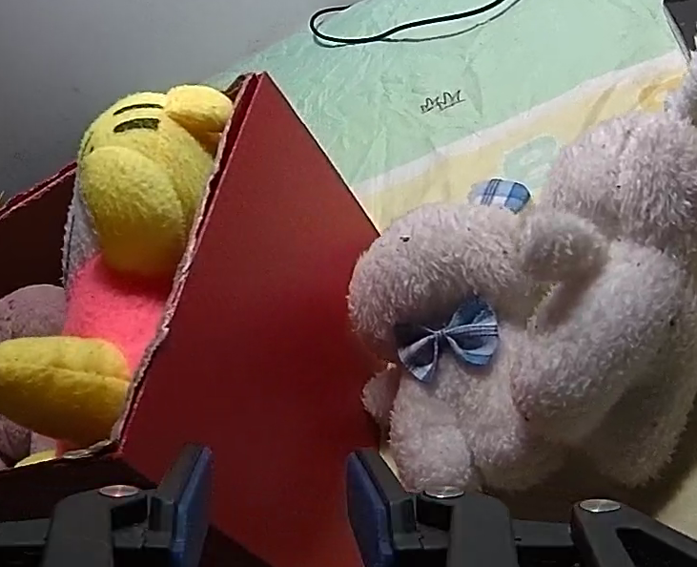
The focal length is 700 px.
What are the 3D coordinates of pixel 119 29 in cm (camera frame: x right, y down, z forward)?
(-24.5, -27.8, 71.2)

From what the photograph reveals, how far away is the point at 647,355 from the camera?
21.0 centimetres

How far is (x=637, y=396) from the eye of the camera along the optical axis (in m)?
0.215

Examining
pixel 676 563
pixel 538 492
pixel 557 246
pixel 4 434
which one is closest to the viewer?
pixel 676 563

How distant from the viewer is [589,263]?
0.716 ft

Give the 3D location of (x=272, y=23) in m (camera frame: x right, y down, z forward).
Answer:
(-0.075, -0.269, 0.700)

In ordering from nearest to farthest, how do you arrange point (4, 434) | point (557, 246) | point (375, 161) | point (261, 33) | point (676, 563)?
point (676, 563), point (557, 246), point (4, 434), point (375, 161), point (261, 33)

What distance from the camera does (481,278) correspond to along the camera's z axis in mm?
260

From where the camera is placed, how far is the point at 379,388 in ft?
0.973

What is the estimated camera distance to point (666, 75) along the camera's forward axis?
359mm

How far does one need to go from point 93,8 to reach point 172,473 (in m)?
0.707

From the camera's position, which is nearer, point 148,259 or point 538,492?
point 148,259

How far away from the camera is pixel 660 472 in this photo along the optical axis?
0.228 metres

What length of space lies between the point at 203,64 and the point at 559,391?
63.5cm

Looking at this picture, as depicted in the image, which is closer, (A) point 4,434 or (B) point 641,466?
(B) point 641,466

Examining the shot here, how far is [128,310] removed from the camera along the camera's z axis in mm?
221

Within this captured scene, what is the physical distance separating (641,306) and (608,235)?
0.029m

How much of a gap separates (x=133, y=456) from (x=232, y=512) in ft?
0.144

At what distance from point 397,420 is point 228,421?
74 mm

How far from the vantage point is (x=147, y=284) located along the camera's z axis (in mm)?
230

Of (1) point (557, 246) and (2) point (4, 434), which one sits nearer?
(1) point (557, 246)

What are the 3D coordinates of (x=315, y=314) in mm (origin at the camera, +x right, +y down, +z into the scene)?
(-13, 12, 286)

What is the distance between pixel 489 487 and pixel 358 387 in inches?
3.19
